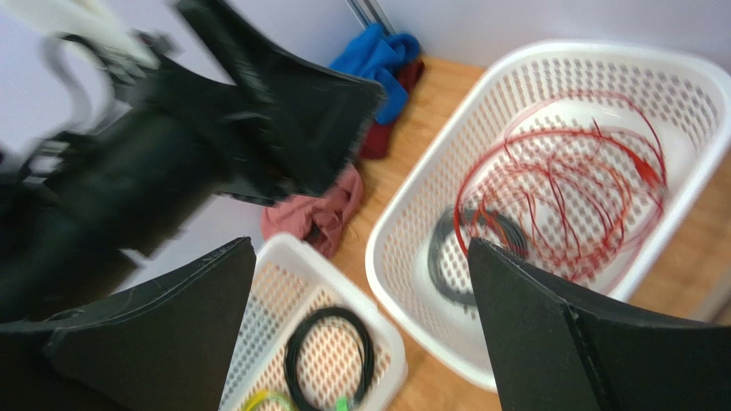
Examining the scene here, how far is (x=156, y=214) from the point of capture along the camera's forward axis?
15.7cm

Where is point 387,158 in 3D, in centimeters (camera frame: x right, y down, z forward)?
(4.3, -7.4, 59.9)

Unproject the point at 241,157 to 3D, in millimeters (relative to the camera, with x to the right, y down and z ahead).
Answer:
(-55, -21, 168)

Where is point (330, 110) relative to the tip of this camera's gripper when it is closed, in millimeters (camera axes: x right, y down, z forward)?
(-15, -66, 41)

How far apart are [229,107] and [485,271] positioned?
12.5cm

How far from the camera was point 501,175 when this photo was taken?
0.47 m

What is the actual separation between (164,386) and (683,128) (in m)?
0.48

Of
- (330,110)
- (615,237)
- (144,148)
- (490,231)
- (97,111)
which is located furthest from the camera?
(97,111)

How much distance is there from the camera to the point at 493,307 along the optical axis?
0.12 m

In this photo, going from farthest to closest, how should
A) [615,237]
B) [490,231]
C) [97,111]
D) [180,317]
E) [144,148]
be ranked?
[97,111] > [490,231] > [615,237] > [144,148] > [180,317]

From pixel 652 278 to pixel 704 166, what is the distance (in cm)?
11.4

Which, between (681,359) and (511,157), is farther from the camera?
(511,157)

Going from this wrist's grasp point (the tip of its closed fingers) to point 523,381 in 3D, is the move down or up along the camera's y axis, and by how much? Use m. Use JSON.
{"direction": "down", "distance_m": 0.030}

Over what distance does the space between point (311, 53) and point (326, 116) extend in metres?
0.48

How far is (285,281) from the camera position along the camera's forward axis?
527mm

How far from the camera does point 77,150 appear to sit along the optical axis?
151 mm

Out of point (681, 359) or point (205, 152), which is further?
point (205, 152)

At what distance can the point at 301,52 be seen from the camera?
0.60m

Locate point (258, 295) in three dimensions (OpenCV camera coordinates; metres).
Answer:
(-0.142, 0.128, 0.514)

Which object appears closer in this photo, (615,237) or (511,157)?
(615,237)

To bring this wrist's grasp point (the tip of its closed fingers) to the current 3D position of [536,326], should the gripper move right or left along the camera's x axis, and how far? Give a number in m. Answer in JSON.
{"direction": "right", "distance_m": 0.044}

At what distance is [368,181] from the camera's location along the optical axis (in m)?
0.60

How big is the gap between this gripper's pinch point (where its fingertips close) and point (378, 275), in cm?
27.2

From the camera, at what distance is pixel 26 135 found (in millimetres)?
446

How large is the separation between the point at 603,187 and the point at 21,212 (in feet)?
1.54

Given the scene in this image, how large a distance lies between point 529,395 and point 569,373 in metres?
0.02

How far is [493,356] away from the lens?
12.1 centimetres
